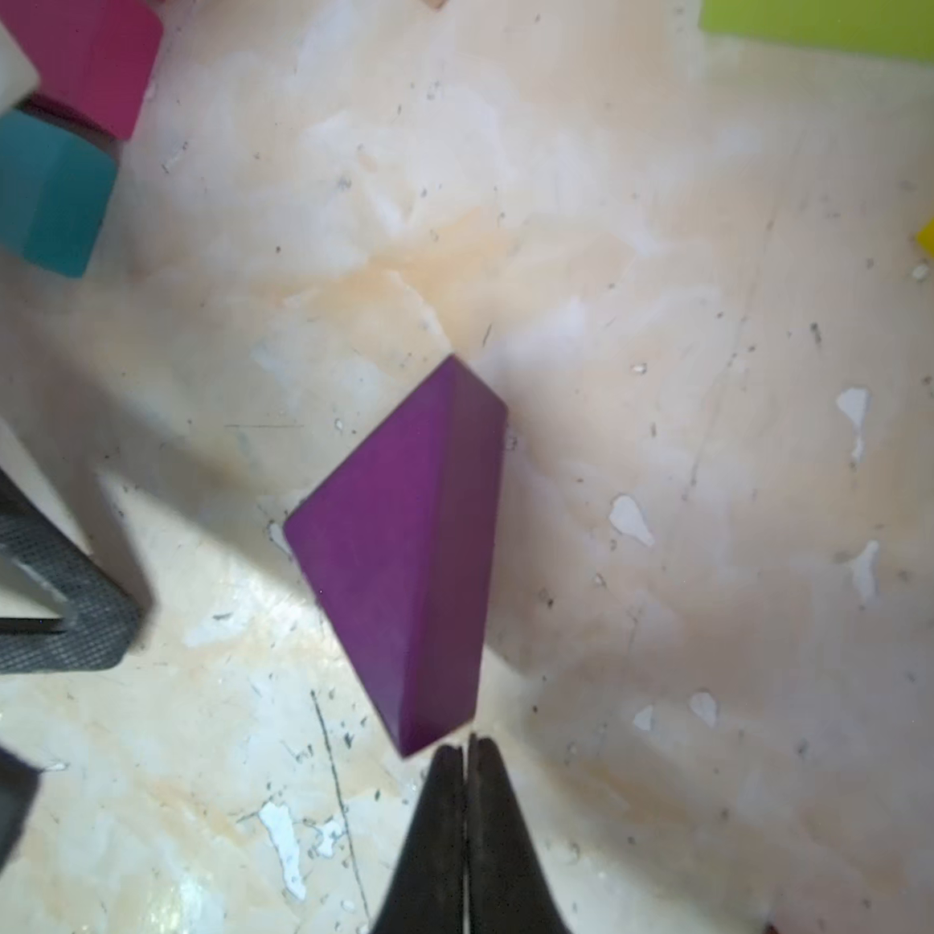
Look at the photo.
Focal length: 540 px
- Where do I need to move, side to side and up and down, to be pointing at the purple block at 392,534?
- Left: 12 mm; up: 40 mm
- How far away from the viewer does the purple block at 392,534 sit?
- About 87 mm
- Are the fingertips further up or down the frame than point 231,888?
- Up
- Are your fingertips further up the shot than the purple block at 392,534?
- No
